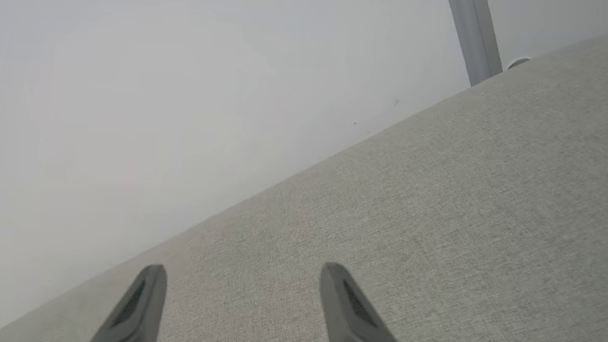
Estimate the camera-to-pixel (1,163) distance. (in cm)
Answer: 55.1 centimetres, roughly.
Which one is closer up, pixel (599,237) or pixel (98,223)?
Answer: Looks like pixel (599,237).
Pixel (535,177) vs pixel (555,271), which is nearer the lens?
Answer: Pixel (555,271) is closer to the camera.
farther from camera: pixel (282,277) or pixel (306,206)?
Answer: Farther: pixel (306,206)
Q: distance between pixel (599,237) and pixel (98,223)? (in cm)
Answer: Roughly 65.6 centimetres.
